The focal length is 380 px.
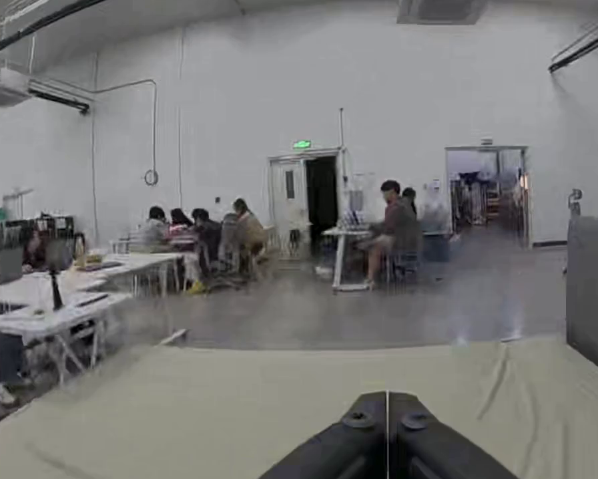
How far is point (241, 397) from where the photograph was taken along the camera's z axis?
119.9 centimetres

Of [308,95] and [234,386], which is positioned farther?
[308,95]

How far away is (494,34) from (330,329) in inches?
269.00

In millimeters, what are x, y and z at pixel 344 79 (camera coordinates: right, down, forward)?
(802, -3176, 7106)

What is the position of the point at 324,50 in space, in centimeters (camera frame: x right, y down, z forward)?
(38.8, -383.2, 712.7)

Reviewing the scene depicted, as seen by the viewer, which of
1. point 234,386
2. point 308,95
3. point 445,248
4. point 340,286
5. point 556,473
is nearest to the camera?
point 556,473

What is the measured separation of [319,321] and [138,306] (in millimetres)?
2577

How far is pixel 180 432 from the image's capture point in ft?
3.242

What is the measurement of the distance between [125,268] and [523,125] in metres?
7.236

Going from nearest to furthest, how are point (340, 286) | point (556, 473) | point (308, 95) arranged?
point (556, 473) < point (340, 286) < point (308, 95)

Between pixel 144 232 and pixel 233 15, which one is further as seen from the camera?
pixel 233 15

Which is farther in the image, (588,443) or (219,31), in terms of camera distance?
(219,31)

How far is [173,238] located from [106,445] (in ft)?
15.202

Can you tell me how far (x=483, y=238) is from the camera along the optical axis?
7.118 m

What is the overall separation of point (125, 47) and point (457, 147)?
813.9 centimetres

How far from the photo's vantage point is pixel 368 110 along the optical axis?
7068 millimetres

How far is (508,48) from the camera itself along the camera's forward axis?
624.5 cm

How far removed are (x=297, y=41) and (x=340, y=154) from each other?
2.608 metres

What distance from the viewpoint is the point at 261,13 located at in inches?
288.40

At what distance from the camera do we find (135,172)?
830.6 centimetres

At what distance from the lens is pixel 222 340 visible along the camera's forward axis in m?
3.291

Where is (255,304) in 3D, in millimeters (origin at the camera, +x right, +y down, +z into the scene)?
(-523, 759, 4473)

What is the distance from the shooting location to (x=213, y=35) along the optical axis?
760.7 cm
